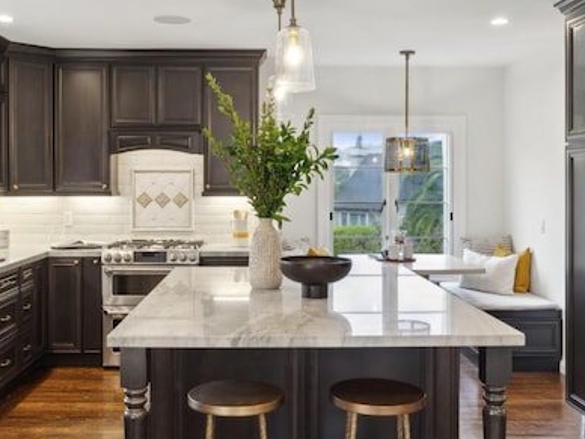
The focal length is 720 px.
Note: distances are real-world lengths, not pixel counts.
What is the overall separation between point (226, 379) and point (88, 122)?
378cm

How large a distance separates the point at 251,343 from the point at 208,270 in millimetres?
1999

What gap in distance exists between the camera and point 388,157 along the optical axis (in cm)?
647

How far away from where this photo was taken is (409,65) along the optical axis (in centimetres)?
710

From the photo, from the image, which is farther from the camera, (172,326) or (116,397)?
(116,397)

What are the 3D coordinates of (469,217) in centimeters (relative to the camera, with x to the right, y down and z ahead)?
(177, -1, 720)

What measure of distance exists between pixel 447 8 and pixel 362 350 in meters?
2.69

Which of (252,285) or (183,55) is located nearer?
(252,285)

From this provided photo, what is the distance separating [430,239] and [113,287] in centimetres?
318

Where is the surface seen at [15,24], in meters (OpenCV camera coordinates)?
(-2.04, -1.44, 5.24)

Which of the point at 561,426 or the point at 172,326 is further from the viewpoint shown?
the point at 561,426

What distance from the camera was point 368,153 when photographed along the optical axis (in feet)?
23.6

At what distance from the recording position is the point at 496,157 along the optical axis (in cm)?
722

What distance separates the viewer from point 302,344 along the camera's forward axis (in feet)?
8.03

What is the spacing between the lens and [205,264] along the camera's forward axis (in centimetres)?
609

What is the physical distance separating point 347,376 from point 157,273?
9.77ft

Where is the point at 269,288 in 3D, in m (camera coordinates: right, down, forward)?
(-0.11, 0.34, 3.49)

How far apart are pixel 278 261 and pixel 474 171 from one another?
4.24 metres

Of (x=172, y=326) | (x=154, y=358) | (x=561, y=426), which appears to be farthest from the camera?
(x=561, y=426)

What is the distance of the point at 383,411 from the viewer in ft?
8.53

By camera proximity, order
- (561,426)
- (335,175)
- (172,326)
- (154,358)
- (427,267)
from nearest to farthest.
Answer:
1. (172,326)
2. (154,358)
3. (561,426)
4. (427,267)
5. (335,175)

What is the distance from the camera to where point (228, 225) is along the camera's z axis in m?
6.68

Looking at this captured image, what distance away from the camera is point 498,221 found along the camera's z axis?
7220 mm
